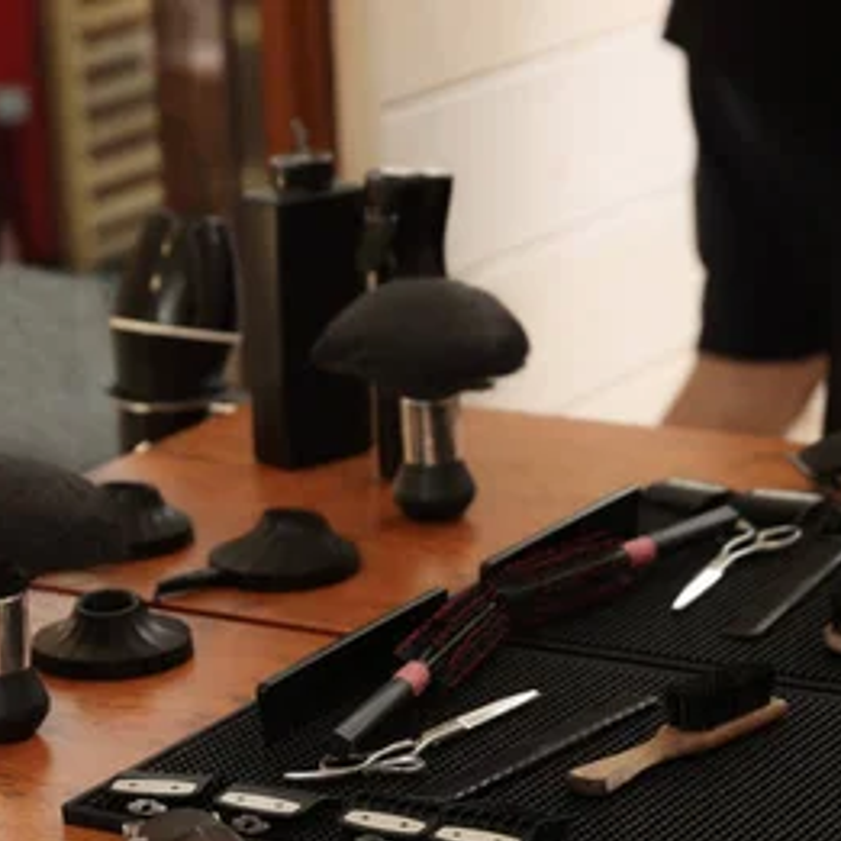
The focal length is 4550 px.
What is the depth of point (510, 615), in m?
2.286
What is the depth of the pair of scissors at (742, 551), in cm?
239.3
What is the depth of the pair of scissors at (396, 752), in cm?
209.3
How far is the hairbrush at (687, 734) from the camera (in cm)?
209.3
